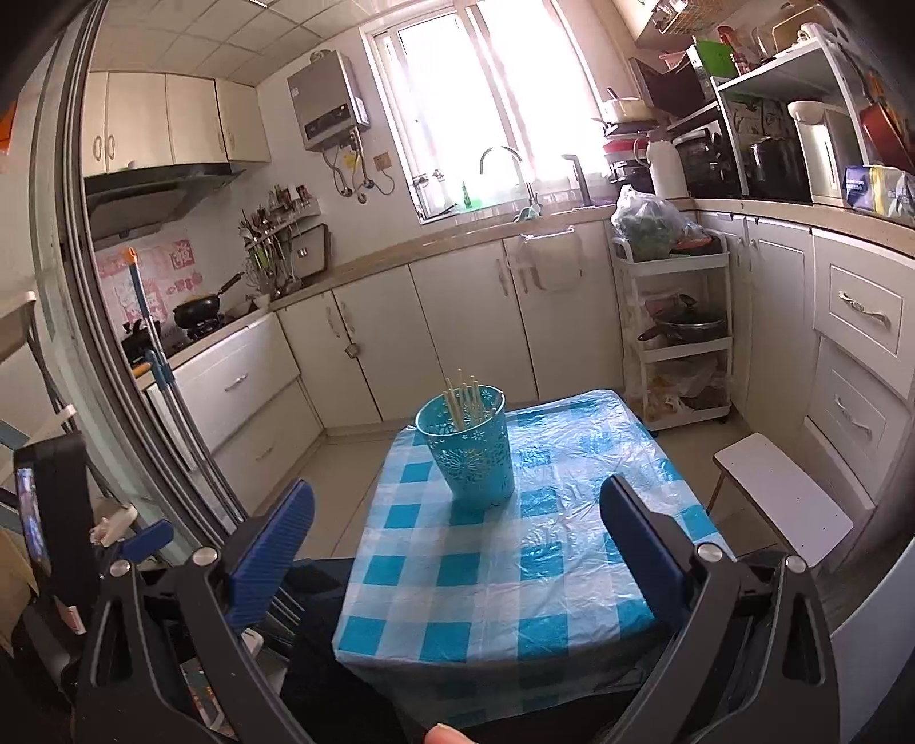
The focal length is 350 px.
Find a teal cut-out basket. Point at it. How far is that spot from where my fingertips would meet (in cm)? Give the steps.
Where the fingertips would meet: pixel (460, 480), depth ≈ 12.9 cm
Teal cut-out basket: pixel (472, 458), depth ≈ 46.1 cm
Ahead = object depth - fingertip depth = 46.1 - 12.9 = 33.2 cm
Right of the fingertips ≈ 1.8 cm
Down from the fingertips ≈ 6.4 cm
Straight-line distance = sqrt(ahead^2 + right^2 + down^2) = sqrt(33.2^2 + 1.8^2 + 6.4^2) = 33.9 cm
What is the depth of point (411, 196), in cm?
163.1
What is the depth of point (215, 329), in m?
1.329
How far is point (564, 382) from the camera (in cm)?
135.4
